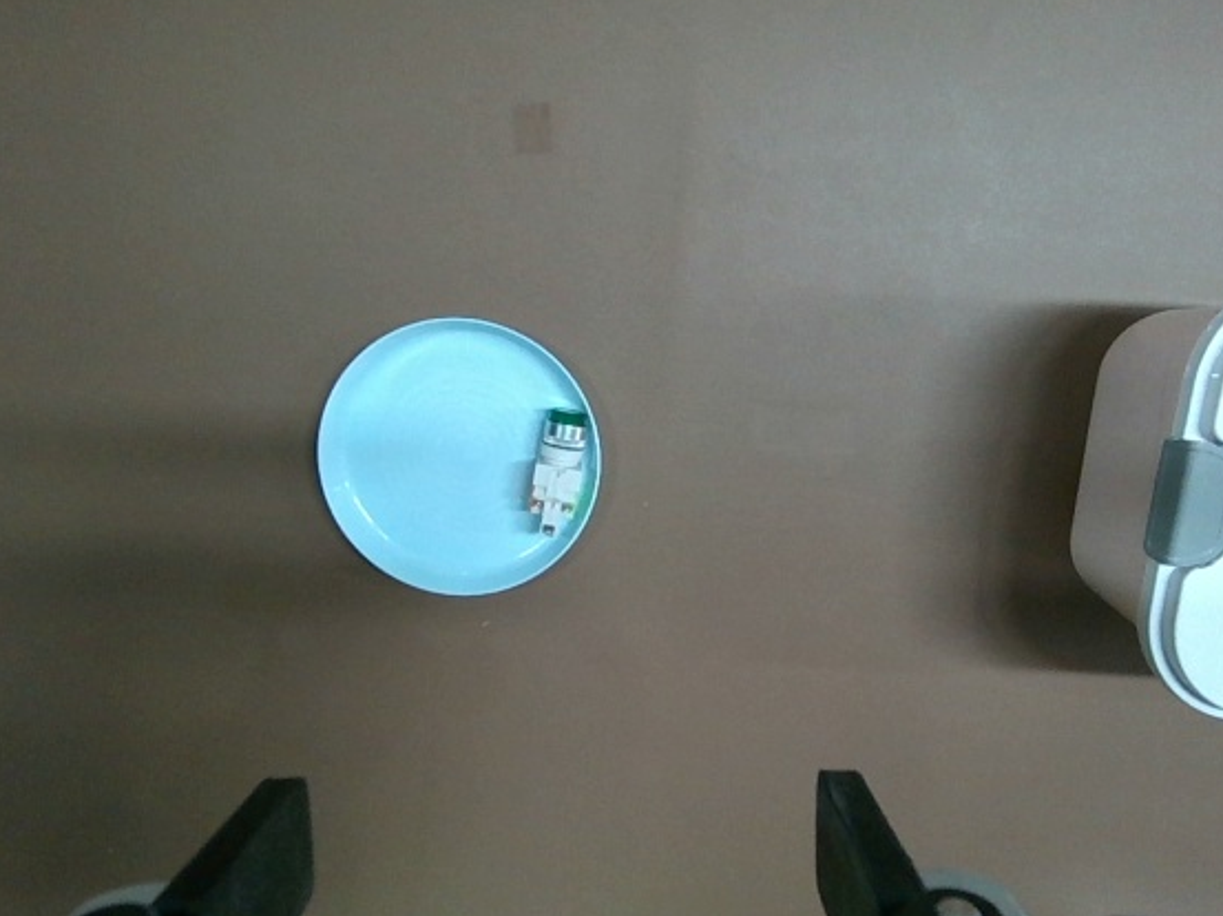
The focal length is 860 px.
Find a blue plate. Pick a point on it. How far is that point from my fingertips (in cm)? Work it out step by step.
Where the fingertips would meet: pixel (568, 793), depth: about 16.4 cm
Blue plate: pixel (430, 425), depth: about 56.9 cm
Forward = object depth - fingertip depth = 56.9 - 16.4 = 40.5 cm
Right of the fingertips: about -11.7 cm
Down from the fingertips: about -9.1 cm
Total distance = sqrt(forward^2 + right^2 + down^2) = sqrt(40.5^2 + (-11.7)^2 + (-9.1)^2) = 43.1 cm
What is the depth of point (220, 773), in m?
0.620
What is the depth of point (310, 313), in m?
0.556
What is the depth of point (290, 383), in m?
0.566
